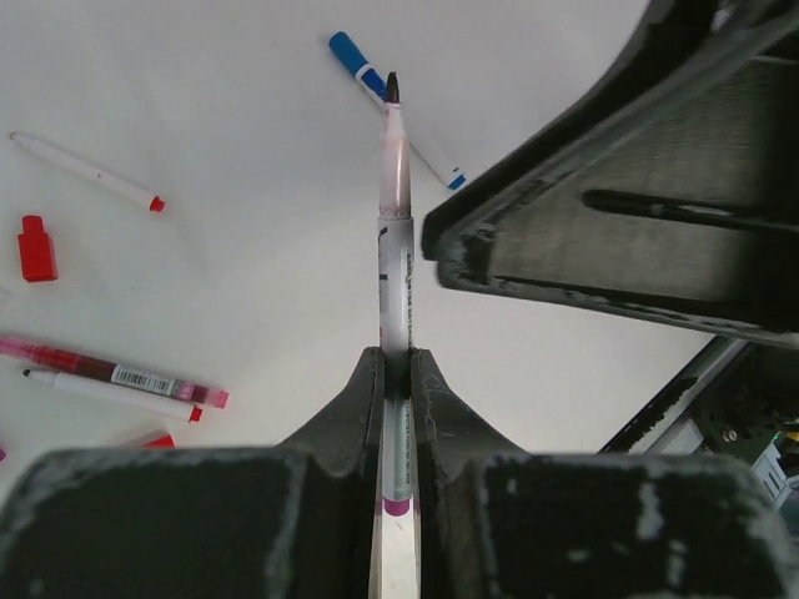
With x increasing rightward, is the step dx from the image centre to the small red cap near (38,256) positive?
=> No
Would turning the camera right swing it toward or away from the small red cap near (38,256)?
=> Away from
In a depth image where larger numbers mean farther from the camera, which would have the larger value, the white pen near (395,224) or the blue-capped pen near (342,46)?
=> The blue-capped pen
